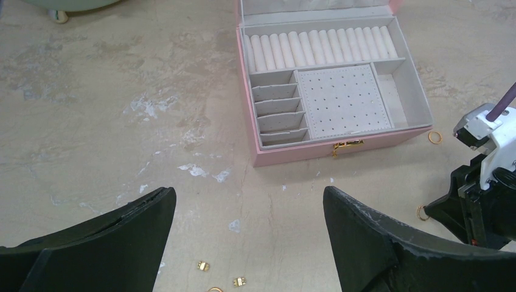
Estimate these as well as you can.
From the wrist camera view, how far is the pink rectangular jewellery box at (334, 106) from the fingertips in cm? 21.8 cm
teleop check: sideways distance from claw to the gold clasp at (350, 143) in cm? right 11.5 cm
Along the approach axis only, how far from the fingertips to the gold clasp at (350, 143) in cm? 13.8 cm
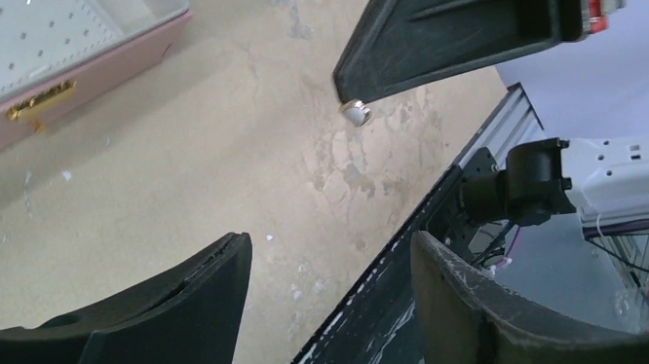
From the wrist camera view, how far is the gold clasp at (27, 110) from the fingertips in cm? 19.6 cm
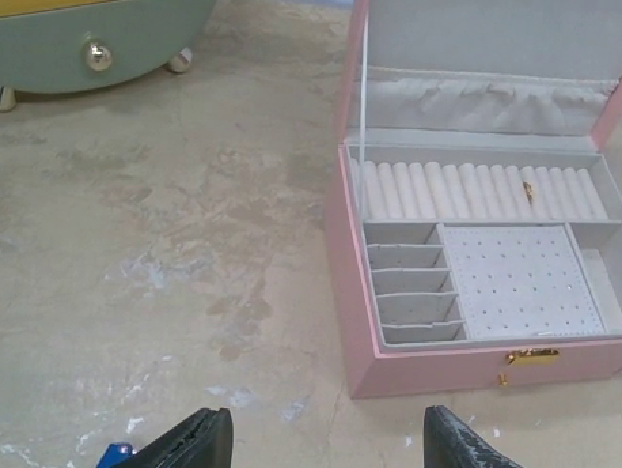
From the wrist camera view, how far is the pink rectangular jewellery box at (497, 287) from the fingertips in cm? 28.8 cm
